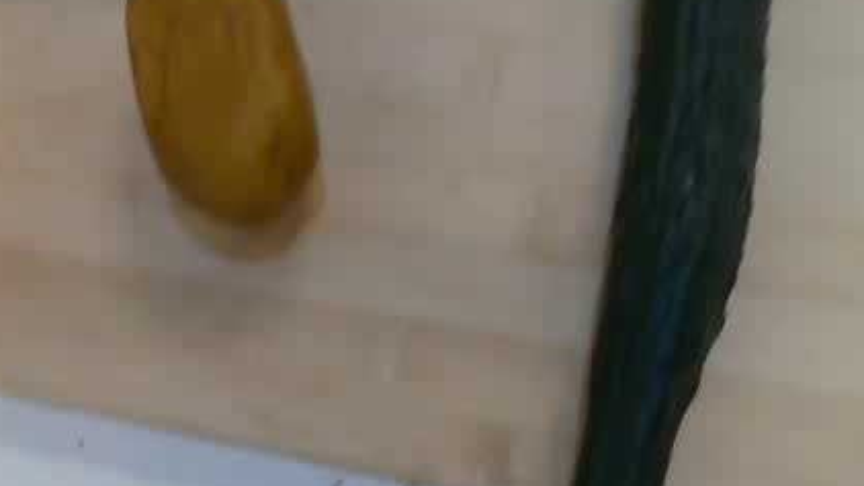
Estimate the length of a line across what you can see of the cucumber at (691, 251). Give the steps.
True size ≈ 3.6 cm
Edge pixels: (611, 241), (741, 258)
Size in pixels = √((741 − 611)² + (258 − 241)²) = 131 px
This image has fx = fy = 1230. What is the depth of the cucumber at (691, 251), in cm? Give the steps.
Distance = focal length × true size ÷ size in pixels = 1230 × 3.6 ÷ 131 = 33.8 cm
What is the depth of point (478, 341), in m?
0.388
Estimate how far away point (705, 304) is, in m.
0.350
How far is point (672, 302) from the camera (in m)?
0.350
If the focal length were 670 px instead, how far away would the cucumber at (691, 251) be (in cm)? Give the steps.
Distance = focal length × true size ÷ size in pixels = 670 × 3.6 ÷ 131 = 18.4 cm
